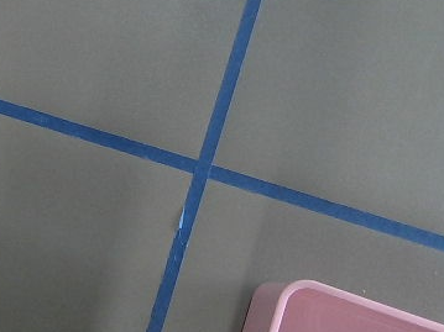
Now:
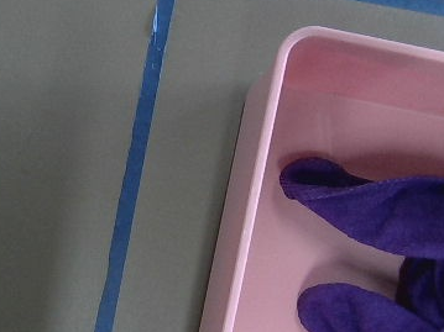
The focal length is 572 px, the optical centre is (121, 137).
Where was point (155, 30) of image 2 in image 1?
[180, 226]
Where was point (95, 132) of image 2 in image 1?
[120, 309]
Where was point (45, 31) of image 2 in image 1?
[88, 215]
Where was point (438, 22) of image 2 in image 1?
[423, 251]
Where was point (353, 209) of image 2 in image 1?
out of view
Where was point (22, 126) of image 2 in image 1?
[58, 295]
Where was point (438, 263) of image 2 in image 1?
out of view
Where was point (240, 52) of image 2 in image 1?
[251, 255]
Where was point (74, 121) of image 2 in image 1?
[103, 297]
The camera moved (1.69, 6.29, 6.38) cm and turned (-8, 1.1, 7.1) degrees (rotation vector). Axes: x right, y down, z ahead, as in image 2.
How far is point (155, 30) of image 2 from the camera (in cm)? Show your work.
Same point in image 1: (180, 226)
Lens distortion: small
With the camera's turn undone = (180, 226) rotated by (8, -1.1, -7.1) degrees = (174, 138)
Disparity in y = 138 - 30 = 108 px
Pixels from centre = 138 - 137 = 1 px
Depth = (focal length × move down - pixels from centre × move ahead) / disparity = (572 × 6.29 - 1 × 6.38) / 108 = (3597.88 - 6.38) / 108 = 3591.5 / 108 = 33.3 cm
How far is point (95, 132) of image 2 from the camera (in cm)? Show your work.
Same point in image 1: (120, 309)
Lens distortion: small
With the camera's turn undone = (120, 309) rotated by (8, -1.1, -7.1) degrees = (125, 225)
Disparity in y = 225 - 132 = 93 px
Pixels from centre = 225 - 137 = 88 px
Depth = (focal length × move down - pixels from centre × move ahead) / disparity = (572 × 6.29 - 88 × 6.38) / 93 = (3597.88 - 561.44) / 93 = 3036.44 / 93 = 32.6 cm
